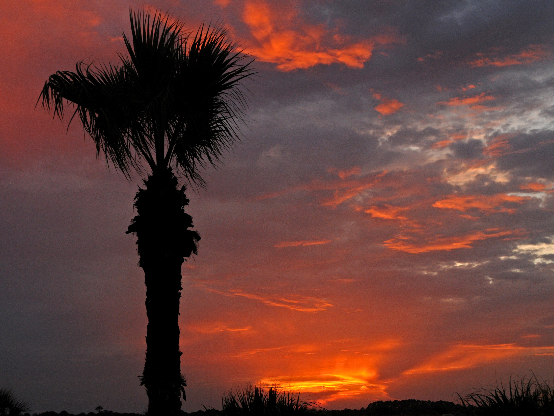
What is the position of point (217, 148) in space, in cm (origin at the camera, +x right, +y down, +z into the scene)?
(-162, -163, 1406)

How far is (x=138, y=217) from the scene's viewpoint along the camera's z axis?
39.0ft

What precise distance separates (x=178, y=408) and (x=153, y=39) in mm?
8418

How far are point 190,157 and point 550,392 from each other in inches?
388

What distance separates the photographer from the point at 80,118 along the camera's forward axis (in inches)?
512

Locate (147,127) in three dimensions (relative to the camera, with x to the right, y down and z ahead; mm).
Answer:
(-3162, -1981, 12581)

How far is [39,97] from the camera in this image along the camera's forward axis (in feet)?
42.7

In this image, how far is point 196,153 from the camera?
13.9 meters

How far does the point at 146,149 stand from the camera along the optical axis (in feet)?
41.4

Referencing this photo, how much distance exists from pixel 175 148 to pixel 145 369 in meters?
5.38

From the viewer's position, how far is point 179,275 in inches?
455

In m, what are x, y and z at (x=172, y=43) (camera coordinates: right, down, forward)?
(-2.50, -3.95, 12.32)

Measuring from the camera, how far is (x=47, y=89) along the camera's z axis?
13.0 metres

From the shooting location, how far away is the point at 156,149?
12.4 m

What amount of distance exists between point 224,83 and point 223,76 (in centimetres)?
19

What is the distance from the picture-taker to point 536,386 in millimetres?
9223

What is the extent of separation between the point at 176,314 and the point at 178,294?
0.44 meters

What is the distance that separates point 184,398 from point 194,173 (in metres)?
5.90
